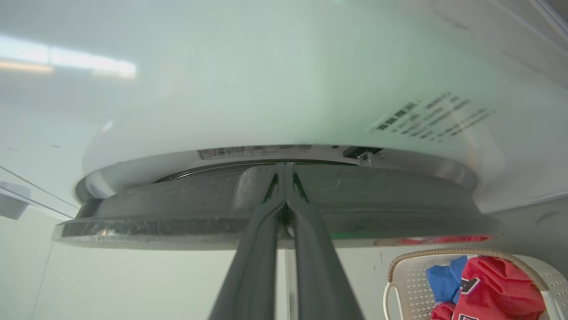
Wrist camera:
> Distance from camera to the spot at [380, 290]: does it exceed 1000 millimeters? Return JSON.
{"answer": false}
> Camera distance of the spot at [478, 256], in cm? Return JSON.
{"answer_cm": 36.2}
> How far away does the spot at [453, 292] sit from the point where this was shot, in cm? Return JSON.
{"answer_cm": 43.3}
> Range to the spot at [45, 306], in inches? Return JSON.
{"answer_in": 26.4}
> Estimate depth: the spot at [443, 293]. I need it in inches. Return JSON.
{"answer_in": 17.8}
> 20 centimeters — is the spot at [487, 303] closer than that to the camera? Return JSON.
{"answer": false}
